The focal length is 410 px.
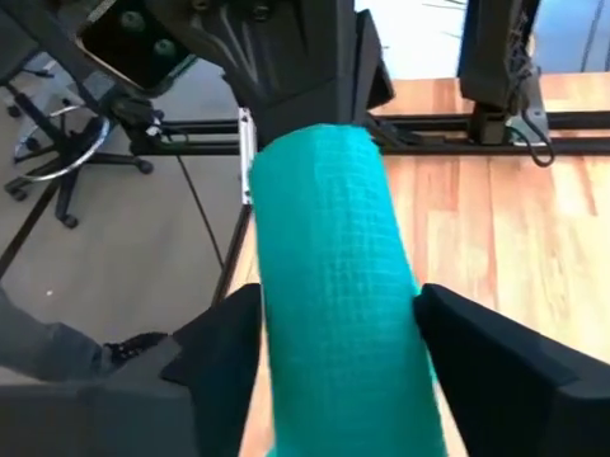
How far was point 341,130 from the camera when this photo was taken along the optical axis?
0.101m

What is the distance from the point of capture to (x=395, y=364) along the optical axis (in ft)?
0.288

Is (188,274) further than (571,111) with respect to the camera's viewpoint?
Yes

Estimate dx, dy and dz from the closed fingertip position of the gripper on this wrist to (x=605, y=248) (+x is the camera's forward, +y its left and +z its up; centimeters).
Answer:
(41.3, -37.7, -0.7)

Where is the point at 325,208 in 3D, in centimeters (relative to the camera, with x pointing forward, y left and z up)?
(9.5, -0.5, 0.5)

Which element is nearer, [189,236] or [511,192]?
[511,192]

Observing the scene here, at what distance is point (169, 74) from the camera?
0.161 meters

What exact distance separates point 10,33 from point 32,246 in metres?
0.866

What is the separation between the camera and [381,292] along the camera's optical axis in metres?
0.091

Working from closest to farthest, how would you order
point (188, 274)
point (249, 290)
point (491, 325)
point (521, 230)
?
point (491, 325) < point (249, 290) < point (521, 230) < point (188, 274)

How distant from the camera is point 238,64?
0.109 metres

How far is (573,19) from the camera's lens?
1.953 metres

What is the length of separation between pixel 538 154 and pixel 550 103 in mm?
117

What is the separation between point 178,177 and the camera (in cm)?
184.4

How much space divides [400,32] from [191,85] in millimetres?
1150

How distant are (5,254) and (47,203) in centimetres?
29.0

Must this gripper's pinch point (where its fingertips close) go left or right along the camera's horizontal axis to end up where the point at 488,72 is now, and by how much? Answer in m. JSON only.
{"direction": "right", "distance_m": 0.217}

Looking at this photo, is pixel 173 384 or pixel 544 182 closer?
pixel 173 384

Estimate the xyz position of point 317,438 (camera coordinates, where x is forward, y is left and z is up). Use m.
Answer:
(0.085, -0.003, -0.044)

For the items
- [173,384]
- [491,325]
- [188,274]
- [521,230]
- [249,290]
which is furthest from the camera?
[188,274]

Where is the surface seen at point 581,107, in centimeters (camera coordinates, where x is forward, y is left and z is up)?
(65.0, -44.4, 19.5)

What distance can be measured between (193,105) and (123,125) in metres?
1.457

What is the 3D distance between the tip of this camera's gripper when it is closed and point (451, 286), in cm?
46.6

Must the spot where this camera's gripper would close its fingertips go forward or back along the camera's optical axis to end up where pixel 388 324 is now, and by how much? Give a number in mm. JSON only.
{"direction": "back", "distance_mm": 19}

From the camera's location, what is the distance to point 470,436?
8.0 cm

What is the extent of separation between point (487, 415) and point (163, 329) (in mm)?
1488

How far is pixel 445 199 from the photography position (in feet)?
2.009
